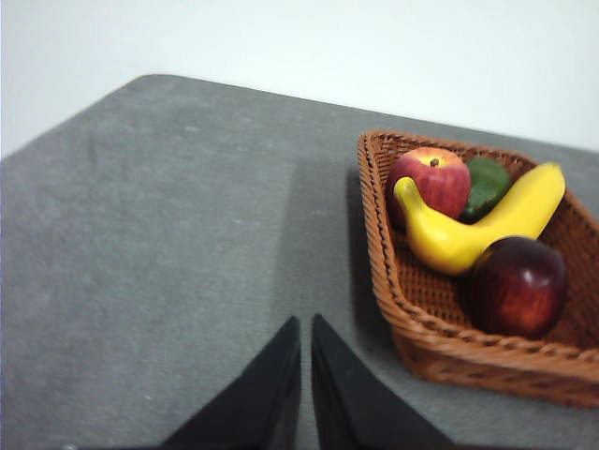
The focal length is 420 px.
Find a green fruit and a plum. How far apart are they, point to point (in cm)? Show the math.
Green fruit: at (489, 184), depth ~ 38.5 cm
Plum: at (519, 287), depth ~ 26.0 cm
Gap in the image plane ~ 8.3 cm
Depth gap = 38.5 - 26.0 = 12.5 cm
Straight-line distance = sqrt(gap in the image plane**2 + depth gap**2) = sqrt(8.3**2 + 12.5**2) = 15.0 cm
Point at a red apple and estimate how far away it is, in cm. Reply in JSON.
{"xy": [432, 180], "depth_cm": 33.8}
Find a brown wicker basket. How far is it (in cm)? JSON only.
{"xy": [411, 309], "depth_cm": 21.5}
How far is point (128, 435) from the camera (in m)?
0.202
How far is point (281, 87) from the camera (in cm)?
68.4
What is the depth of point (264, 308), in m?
0.285
